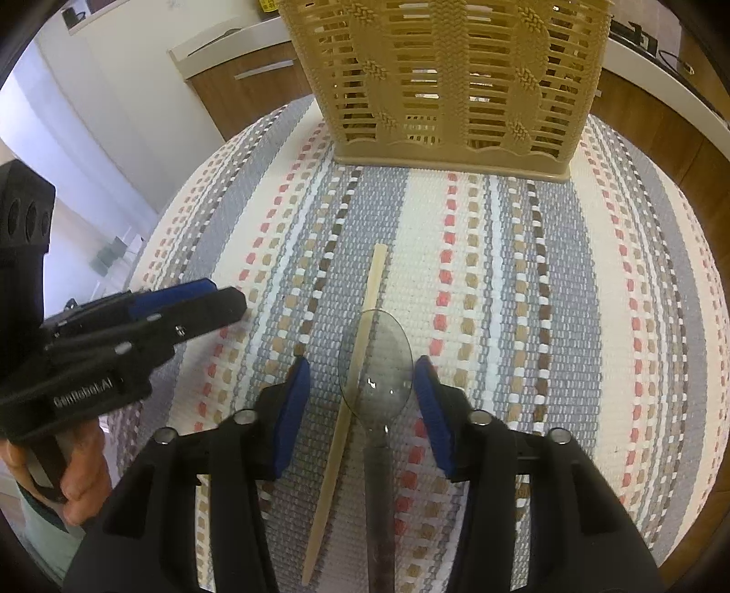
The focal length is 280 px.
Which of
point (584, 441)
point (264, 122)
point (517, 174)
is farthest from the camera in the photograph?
point (264, 122)

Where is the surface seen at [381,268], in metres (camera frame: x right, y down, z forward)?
(0.010, -0.015, 0.153)

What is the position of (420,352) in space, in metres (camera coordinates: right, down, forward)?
(0.027, 0.027, 0.130)

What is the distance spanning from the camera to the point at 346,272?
158 mm

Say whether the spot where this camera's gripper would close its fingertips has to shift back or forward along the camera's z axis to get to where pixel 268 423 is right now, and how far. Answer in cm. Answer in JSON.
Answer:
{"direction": "back", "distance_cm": 5.2}

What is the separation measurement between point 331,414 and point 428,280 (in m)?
0.08

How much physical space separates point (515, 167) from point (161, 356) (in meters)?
0.23

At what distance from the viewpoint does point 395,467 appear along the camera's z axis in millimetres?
110

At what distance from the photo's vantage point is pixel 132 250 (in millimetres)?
525

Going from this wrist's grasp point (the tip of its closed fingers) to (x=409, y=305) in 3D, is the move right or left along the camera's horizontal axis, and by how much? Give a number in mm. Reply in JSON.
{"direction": "right", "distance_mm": 22}

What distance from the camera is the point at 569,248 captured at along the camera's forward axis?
0.441ft

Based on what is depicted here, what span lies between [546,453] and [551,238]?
5.03 inches

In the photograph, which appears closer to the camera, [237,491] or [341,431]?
[237,491]

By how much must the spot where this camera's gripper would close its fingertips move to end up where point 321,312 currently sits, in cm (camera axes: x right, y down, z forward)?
(-2.4, -2.8, 2.1)

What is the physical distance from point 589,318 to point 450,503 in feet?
0.39

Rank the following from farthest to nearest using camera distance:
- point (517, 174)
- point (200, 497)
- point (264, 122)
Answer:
point (264, 122) → point (517, 174) → point (200, 497)

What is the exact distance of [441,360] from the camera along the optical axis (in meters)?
0.13

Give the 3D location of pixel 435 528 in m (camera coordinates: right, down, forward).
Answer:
(0.033, 0.106, 0.093)

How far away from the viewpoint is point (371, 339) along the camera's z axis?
138 mm

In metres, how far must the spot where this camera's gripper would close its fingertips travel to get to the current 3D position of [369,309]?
0.03

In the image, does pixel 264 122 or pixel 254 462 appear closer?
pixel 254 462

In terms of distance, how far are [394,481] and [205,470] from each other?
0.270ft

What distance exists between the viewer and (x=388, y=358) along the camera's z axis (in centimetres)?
13.2

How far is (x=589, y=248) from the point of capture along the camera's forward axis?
0.13 meters

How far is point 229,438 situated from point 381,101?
0.18 metres

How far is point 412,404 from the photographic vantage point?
0.12 m

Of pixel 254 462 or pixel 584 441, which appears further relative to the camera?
pixel 584 441
